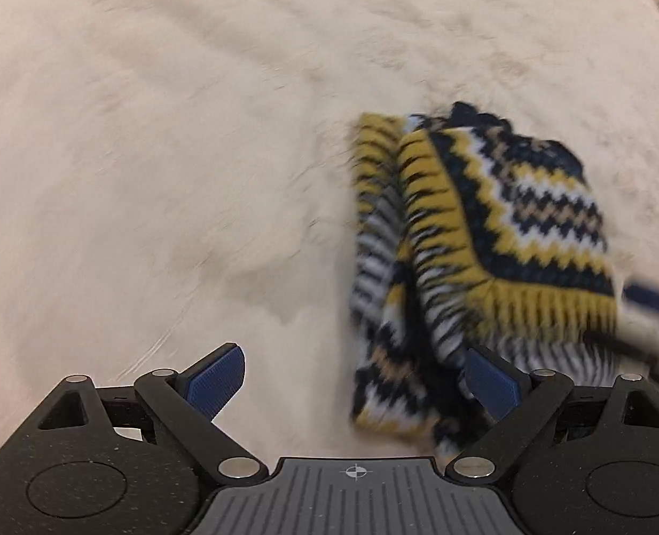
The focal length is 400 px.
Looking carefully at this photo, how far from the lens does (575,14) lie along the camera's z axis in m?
0.47

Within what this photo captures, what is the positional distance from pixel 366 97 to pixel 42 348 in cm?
27.1

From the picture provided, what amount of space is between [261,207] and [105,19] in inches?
7.76

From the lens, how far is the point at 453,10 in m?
0.33

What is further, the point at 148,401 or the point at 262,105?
the point at 262,105

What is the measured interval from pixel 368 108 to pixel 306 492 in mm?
266

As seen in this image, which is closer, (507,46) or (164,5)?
(164,5)

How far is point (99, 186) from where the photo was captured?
210 mm

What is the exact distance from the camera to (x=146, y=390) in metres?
0.09

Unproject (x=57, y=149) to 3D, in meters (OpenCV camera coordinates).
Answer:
(-0.176, -0.074, 0.203)

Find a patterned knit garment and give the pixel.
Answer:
(483, 245)

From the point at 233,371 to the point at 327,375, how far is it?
0.11 metres

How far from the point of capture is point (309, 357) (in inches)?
8.89

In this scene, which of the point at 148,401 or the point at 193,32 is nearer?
the point at 148,401

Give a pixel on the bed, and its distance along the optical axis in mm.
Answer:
(146, 116), 225 mm

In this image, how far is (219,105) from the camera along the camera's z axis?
0.798ft

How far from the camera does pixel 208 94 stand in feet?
0.79

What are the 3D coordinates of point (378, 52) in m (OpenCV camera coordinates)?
(0.037, -0.172, 0.285)

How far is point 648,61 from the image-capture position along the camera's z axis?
0.53 m
